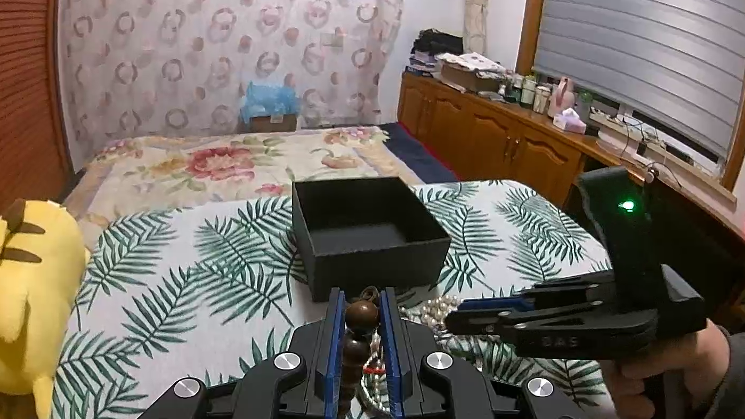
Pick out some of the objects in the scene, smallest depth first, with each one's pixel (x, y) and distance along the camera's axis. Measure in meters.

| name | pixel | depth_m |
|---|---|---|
| black box | [353, 235] | 0.375 |
| tissue box | [574, 124] | 1.293 |
| wooden cabinet | [540, 161] | 1.389 |
| cardboard box | [450, 74] | 1.875 |
| cardboard box | [286, 122] | 1.937 |
| blue plastic bag | [259, 100] | 1.959 |

